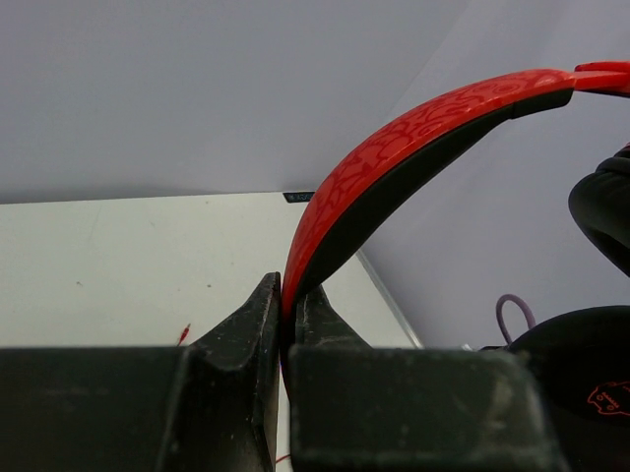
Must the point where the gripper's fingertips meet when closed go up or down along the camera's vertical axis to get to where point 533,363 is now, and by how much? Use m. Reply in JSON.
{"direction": "down", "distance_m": 0.037}

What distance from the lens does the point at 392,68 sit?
31.12 inches

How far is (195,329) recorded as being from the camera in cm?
64.1

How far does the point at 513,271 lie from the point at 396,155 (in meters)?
0.749

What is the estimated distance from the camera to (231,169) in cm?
81.8

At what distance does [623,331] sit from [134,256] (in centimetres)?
66.8

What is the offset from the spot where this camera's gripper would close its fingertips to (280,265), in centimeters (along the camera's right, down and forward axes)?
(-5.3, 3.6, 66.5)

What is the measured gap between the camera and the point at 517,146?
71.2 centimetres

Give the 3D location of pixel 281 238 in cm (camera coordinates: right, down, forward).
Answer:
(-5.9, -0.3, 86.4)

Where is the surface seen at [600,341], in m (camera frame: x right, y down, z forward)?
(0.122, 0.042, 0.159)

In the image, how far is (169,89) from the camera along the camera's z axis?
1.967 ft

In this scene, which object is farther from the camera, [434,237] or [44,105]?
[434,237]

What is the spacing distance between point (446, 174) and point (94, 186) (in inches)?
27.24

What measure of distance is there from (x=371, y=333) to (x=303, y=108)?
1.592ft

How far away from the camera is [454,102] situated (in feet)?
0.331

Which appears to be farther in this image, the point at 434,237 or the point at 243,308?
the point at 434,237

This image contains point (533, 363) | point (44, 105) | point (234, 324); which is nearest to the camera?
point (234, 324)

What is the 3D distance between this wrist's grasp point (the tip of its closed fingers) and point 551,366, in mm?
115

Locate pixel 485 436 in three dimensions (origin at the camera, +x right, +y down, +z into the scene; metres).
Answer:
(0.014, 0.016, 0.030)

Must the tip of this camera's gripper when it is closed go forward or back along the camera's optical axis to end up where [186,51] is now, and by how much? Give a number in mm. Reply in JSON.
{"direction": "forward", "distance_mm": 411}

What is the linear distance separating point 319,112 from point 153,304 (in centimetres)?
49.3

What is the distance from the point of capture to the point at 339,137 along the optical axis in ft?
2.951

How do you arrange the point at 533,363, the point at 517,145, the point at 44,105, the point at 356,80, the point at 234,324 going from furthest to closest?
the point at 356,80, the point at 517,145, the point at 44,105, the point at 533,363, the point at 234,324

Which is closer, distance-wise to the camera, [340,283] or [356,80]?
[356,80]

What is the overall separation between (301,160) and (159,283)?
1.415 ft

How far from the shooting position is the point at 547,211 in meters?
0.686

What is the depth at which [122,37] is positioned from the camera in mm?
505
